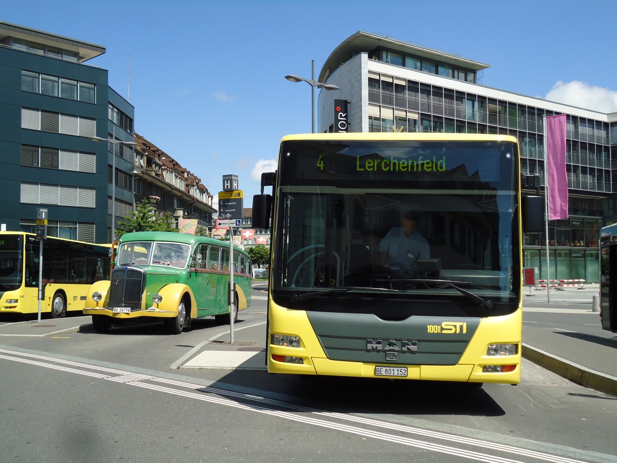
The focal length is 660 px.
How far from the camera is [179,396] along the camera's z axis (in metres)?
7.86

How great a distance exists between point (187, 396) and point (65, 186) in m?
46.6

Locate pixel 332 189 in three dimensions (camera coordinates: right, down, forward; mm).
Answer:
(269, -477, 7398)

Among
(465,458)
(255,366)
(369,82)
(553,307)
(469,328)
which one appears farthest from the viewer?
(369,82)

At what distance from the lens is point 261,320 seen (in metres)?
24.3

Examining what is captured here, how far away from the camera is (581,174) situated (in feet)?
216

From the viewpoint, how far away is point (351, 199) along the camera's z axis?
7379mm

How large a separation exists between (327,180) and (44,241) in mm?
18766

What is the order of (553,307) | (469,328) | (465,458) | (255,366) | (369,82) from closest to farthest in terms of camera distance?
1. (465,458)
2. (469,328)
3. (255,366)
4. (553,307)
5. (369,82)

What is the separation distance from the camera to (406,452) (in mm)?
5426

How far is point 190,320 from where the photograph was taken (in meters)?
17.2

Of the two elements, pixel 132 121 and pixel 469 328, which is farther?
pixel 132 121

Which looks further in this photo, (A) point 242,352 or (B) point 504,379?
(A) point 242,352

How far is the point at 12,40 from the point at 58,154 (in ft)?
33.2

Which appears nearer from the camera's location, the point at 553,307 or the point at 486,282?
the point at 486,282

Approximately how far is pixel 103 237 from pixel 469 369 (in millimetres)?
48713

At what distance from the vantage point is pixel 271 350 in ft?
23.6

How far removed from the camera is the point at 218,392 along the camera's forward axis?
8109 millimetres

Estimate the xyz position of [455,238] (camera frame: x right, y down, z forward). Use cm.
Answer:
(161, 8, 720)

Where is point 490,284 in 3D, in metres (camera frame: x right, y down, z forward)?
(1.94, 0.56, 7.01)

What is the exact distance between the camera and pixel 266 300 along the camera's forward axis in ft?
142

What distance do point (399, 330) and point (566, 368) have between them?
466cm

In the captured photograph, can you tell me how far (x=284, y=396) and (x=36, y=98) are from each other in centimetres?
4761
